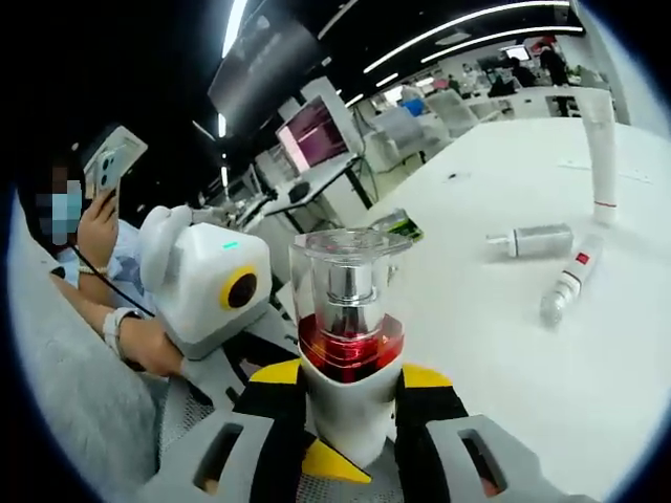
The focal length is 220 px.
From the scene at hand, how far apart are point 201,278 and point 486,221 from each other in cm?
36.8

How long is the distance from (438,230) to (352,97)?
5.263m

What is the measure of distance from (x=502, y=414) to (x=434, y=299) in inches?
6.39

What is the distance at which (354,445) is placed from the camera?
0.083m

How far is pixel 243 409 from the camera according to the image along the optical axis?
0.057m

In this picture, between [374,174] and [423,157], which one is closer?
[423,157]

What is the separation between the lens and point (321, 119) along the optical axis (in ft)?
1.948

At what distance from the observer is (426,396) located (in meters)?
0.073

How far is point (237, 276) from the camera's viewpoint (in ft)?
0.325

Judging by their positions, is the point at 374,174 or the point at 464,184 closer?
the point at 464,184

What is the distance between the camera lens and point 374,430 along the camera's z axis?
0.274 ft

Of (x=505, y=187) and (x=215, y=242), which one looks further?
(x=505, y=187)

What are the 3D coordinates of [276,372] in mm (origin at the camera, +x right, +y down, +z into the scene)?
(-33, 49, 87)

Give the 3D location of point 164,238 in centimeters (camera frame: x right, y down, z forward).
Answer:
(-9.3, -1.2, 8.2)

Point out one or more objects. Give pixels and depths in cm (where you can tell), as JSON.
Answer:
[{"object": "white table", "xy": [524, 367], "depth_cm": 13.3}, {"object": "tall white tube", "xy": [599, 157]}, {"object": "slim tube", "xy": [565, 284]}, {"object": "small silver bottle", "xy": [529, 240], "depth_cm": 19.6}]

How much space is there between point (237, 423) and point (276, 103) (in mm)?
802

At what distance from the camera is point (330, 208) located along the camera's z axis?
6.509 feet

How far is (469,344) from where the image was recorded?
0.187 meters
